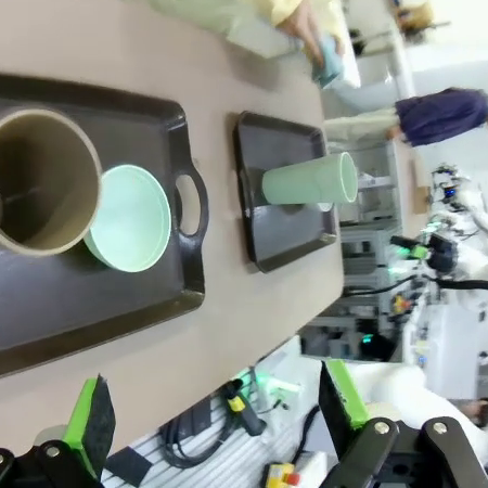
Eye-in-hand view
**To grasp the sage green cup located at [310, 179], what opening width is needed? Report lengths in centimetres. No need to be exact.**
8 centimetres

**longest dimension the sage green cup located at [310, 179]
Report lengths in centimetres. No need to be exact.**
18 centimetres

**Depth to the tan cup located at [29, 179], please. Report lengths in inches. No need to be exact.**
12 inches

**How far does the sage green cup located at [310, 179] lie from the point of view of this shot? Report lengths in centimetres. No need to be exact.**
65 centimetres

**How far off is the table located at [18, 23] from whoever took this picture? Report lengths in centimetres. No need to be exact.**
36 centimetres

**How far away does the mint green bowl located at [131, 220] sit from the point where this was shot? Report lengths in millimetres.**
417 millimetres

